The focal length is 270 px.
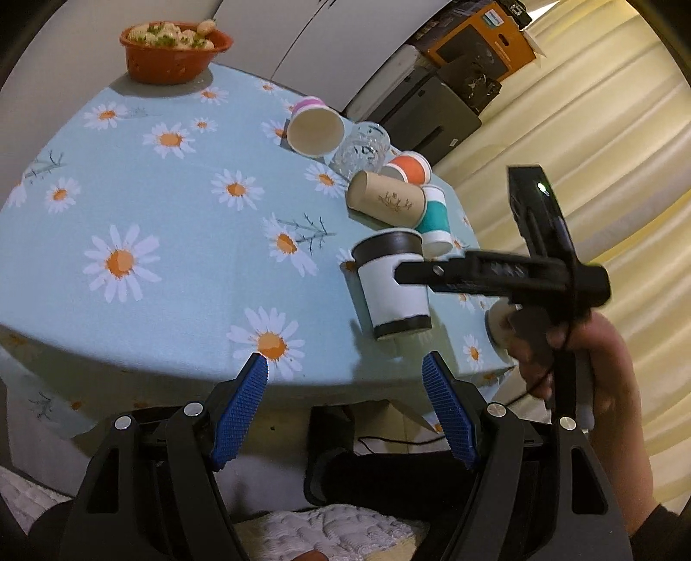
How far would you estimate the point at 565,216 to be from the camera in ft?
2.409

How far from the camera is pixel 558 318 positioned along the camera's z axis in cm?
14.5

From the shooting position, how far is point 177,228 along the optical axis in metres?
0.181

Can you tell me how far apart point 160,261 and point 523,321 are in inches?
10.98

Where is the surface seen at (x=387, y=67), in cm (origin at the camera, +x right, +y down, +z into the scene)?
(23.7, -129.4, 115.3)

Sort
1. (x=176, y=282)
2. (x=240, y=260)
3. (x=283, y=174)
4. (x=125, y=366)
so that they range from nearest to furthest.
(x=125, y=366)
(x=176, y=282)
(x=240, y=260)
(x=283, y=174)

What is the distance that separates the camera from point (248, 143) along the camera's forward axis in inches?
10.78

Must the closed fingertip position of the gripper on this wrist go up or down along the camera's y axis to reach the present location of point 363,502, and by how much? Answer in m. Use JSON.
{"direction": "down", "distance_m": 0.363}

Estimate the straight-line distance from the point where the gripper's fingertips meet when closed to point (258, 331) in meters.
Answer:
0.089

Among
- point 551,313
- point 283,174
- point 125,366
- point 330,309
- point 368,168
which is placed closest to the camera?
point 125,366

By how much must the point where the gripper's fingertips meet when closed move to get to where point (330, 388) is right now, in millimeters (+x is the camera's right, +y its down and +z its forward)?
(-14, 51, 89)

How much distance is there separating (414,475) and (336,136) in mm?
514

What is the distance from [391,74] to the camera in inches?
44.43

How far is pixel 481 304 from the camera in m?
0.455

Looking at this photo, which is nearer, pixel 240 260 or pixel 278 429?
pixel 240 260

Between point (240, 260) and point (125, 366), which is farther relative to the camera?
point (240, 260)

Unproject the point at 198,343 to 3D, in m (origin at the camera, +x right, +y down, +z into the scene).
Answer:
(-0.101, 0.037, 0.159)

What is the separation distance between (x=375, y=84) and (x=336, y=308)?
1.587m

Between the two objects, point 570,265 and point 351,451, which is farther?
point 351,451

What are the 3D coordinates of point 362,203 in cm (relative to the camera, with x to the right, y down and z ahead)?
(1.8, -10.1, 30.8)

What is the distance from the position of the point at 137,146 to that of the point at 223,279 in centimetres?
18.0

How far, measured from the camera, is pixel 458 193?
119.3 cm

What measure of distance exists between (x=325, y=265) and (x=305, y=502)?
57.2 centimetres

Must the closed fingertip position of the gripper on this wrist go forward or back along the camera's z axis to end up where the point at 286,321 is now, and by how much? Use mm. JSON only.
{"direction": "forward", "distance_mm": 79}

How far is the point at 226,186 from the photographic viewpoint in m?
0.229

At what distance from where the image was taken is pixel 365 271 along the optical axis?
9.74 inches

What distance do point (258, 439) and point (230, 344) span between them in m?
0.452
